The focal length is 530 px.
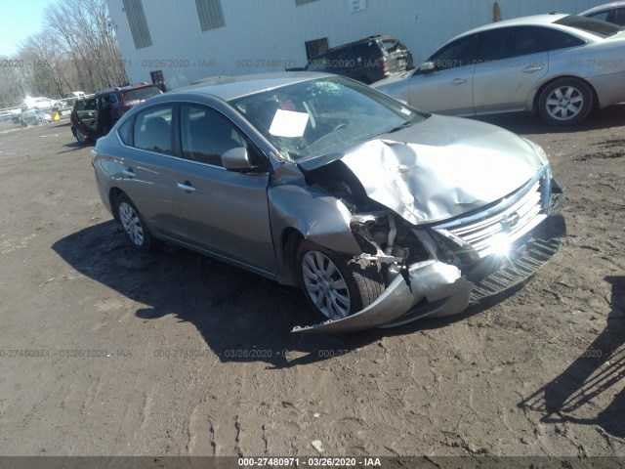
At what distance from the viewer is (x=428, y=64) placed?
8.83 metres

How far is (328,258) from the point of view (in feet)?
11.7

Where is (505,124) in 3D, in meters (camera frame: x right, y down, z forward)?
(3.32, -1.89, 9.19)

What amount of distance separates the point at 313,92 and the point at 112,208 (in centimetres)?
304

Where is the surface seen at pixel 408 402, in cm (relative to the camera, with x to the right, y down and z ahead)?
(54, 95, 301)

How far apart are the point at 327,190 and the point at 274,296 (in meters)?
1.28

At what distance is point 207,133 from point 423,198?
2.06m

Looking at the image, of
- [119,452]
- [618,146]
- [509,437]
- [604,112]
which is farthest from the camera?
[604,112]

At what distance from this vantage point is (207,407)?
331 cm

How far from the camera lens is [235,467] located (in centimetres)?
283

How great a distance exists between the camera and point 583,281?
380 cm

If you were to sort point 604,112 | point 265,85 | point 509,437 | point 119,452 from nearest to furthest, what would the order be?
point 509,437, point 119,452, point 265,85, point 604,112

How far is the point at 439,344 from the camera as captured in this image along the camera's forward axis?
3.46 m

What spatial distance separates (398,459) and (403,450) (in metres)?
0.06

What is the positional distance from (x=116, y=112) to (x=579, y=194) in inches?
587

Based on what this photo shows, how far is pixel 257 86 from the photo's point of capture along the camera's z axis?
4.68 meters

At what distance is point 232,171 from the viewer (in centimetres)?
418

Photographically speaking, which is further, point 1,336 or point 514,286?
point 1,336

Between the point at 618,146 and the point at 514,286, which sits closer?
the point at 514,286

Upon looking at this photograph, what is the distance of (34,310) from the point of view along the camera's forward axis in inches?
206

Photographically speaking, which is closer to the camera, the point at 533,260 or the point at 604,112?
the point at 533,260

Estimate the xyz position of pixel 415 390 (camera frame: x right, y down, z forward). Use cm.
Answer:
(60, 90, 309)

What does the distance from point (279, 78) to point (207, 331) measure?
2374mm
